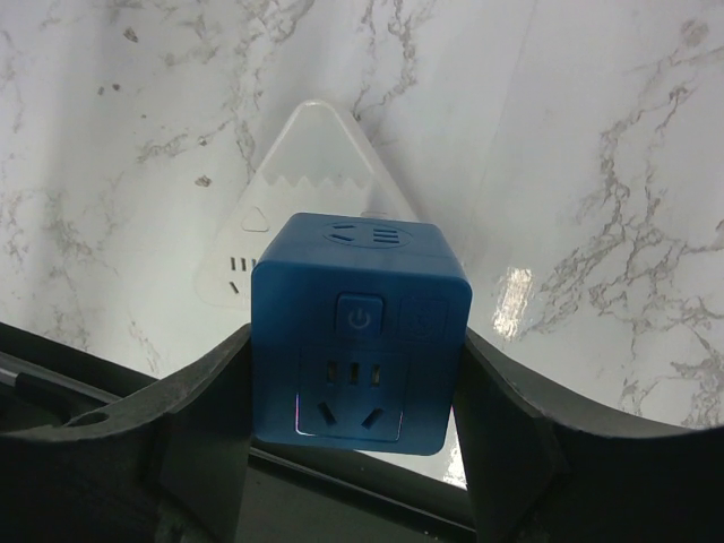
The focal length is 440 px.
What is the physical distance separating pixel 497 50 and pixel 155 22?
8.29 inches

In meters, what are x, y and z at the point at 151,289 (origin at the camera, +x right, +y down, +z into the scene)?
(-0.141, 0.011, 0.296)

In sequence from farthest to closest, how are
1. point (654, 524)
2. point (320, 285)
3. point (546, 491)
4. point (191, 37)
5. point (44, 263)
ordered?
point (44, 263) → point (191, 37) → point (320, 285) → point (546, 491) → point (654, 524)

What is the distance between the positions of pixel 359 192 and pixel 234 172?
9.6cm

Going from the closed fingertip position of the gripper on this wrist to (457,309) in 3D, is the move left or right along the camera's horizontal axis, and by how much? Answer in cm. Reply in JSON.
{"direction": "right", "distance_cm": 2.8}

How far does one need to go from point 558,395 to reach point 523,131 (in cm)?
19.5

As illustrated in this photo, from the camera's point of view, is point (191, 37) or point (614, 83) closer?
point (614, 83)

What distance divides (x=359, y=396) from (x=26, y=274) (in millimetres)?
306

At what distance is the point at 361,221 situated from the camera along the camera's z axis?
161 mm

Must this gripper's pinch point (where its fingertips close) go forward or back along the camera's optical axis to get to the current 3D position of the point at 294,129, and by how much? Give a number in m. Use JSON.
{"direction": "forward", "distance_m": 0.069}

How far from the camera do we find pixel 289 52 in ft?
0.863

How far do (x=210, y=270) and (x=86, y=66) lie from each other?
0.555 feet

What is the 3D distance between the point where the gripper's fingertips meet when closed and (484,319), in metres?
0.133

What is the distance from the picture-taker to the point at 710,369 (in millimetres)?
240

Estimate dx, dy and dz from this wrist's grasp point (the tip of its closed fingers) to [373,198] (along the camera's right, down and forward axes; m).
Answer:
(0.009, -0.058, 0.077)

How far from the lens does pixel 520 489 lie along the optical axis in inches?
3.20

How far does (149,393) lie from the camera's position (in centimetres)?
8.9

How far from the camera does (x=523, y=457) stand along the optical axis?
80mm

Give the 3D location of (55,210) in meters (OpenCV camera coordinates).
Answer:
(-0.211, -0.043, 0.303)

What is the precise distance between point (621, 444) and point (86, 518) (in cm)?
6.7

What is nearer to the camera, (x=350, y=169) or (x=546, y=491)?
(x=546, y=491)

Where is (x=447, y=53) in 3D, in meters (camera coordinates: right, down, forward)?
(0.049, -0.123, 0.247)

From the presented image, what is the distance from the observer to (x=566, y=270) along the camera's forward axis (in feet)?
0.814

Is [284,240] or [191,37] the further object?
[191,37]

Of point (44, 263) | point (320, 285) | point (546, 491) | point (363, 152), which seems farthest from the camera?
point (44, 263)

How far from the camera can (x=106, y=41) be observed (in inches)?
11.15

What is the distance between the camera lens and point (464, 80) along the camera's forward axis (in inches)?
9.73
